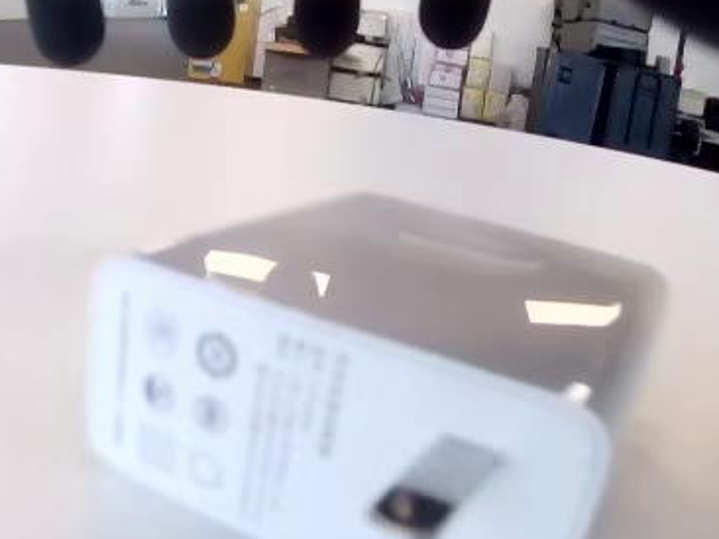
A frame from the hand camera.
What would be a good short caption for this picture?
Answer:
Blurry box on a white table
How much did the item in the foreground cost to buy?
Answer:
Can't tell from the photo
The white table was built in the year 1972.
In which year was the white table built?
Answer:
The white table was built in 1972.
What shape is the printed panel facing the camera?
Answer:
Rectangle with rounded corners
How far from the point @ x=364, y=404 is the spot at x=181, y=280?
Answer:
~2.4 centimetres
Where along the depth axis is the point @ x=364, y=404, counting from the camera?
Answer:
~8.5 centimetres
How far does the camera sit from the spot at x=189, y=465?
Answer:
~9.8 centimetres
